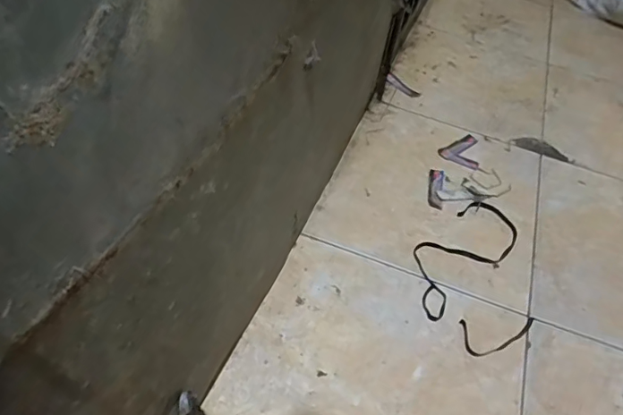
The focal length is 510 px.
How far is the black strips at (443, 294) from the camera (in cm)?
75.5
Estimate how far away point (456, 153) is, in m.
0.963
